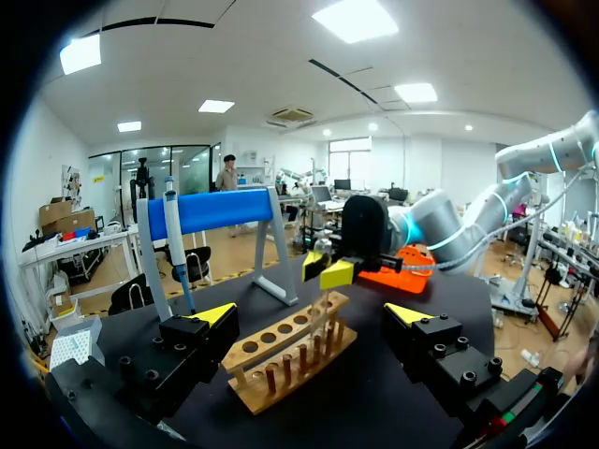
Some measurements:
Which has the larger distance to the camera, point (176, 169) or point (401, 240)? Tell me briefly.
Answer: Point (176, 169), by depth.
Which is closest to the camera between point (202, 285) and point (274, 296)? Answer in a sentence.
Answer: Point (274, 296) is closest.
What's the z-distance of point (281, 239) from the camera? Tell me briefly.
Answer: 43.9 centimetres from the camera.
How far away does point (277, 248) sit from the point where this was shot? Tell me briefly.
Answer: Roughly 44.2 centimetres from the viewpoint.
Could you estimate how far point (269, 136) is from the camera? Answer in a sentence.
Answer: I'd estimate 488.4 centimetres.
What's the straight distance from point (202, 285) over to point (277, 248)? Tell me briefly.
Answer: roughly 182.3 centimetres
